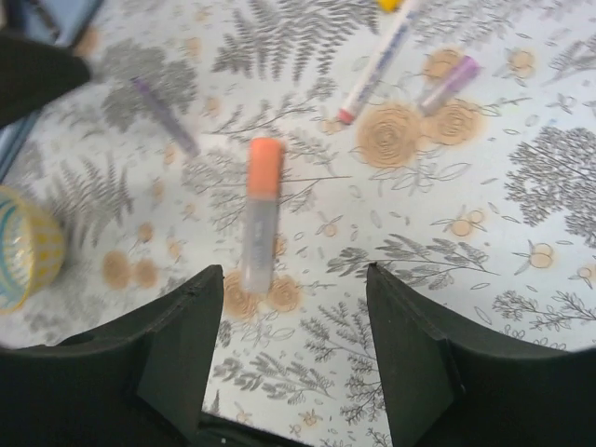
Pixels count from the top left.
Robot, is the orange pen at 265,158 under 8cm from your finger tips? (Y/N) N
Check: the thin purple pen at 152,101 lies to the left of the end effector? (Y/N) Y
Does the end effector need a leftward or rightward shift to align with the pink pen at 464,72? right
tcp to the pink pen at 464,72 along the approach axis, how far approximately 0.140m
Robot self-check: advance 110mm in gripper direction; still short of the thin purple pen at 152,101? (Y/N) Y
